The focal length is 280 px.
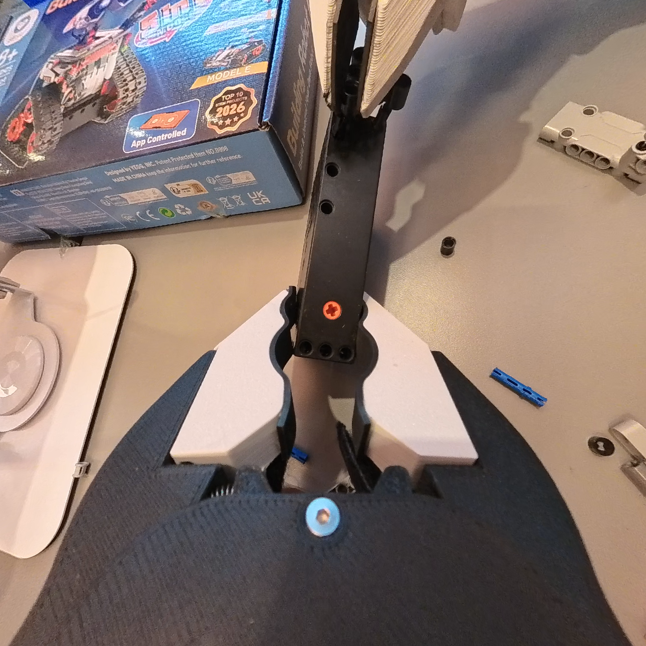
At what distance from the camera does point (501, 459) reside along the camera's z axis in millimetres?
62

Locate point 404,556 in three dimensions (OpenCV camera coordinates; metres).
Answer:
(0.013, 0.037, 0.044)

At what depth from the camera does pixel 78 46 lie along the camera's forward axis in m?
0.219

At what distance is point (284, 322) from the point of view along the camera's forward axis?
0.107m

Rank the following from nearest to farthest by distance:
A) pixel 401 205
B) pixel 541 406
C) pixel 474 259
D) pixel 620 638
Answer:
pixel 620 638, pixel 541 406, pixel 474 259, pixel 401 205

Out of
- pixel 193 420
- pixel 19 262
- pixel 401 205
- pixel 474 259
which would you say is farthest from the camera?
pixel 19 262

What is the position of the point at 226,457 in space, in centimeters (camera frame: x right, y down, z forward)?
(-2.2, 3.0, 6.3)

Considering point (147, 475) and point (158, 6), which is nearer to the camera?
point (147, 475)

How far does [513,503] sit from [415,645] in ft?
0.103

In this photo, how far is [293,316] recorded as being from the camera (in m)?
0.129

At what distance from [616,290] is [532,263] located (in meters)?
0.037

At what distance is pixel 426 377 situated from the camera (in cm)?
8.3

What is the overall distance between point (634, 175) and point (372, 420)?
18.7 centimetres

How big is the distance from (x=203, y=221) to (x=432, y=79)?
19.3cm

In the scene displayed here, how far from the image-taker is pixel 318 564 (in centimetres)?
4.3

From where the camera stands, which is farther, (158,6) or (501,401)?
(158,6)

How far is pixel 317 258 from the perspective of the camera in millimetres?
113

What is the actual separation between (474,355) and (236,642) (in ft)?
0.461

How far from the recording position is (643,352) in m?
0.123

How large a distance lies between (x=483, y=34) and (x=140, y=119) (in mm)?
234

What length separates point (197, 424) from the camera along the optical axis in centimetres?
7.0

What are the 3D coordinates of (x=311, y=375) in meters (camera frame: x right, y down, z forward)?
(-0.007, 0.031, 0.163)

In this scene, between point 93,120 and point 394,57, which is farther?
point 93,120
